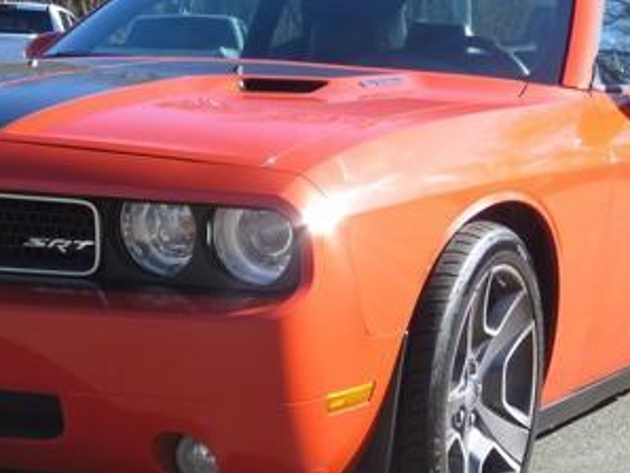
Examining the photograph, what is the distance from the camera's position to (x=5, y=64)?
442 centimetres

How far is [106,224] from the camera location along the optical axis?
2.89m

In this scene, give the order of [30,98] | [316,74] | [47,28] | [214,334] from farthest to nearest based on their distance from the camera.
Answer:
[47,28]
[316,74]
[30,98]
[214,334]

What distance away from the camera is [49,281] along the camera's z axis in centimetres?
292

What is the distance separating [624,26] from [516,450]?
1.50 metres

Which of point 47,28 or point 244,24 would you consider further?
point 47,28

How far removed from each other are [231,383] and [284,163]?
413 millimetres

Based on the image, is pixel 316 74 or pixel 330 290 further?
pixel 316 74

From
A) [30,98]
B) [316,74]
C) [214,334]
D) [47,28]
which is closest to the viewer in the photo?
[214,334]

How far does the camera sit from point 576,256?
3807mm

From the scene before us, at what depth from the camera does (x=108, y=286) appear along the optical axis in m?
2.89

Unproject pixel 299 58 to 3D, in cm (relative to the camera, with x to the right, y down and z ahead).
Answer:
(-4, -49, 435)

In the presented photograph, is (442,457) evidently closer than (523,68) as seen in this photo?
Yes

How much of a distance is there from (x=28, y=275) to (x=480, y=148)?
1.05 m

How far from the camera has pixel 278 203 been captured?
2.79 meters

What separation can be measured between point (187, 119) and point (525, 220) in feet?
3.00

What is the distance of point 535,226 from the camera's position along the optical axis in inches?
144

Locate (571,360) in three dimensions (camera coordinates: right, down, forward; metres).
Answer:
(0.64, 0.31, 3.95)

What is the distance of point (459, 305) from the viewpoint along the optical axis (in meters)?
3.23

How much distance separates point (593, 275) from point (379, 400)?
41.4 inches

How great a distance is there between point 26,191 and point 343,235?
59 cm

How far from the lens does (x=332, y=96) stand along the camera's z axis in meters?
3.55

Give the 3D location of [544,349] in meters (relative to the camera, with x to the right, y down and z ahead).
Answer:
(0.54, 0.27, 3.73)
